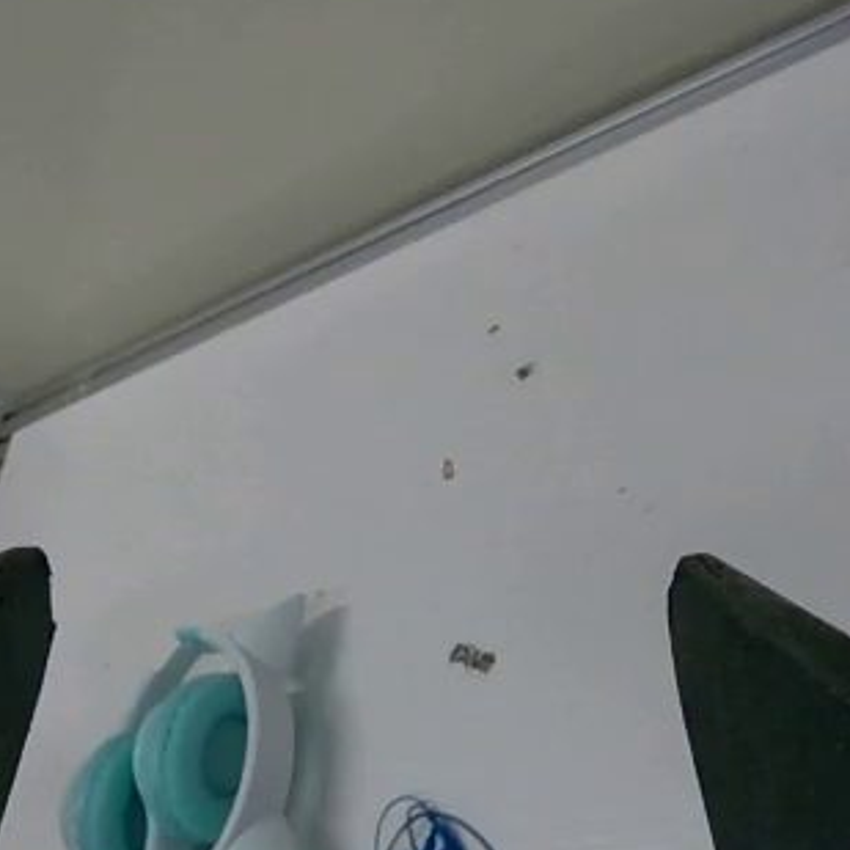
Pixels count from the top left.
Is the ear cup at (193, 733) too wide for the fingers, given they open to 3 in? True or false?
False
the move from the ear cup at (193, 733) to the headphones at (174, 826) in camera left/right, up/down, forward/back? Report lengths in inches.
0.3 in to the left, then 1.7 in down, then 0.6 in back
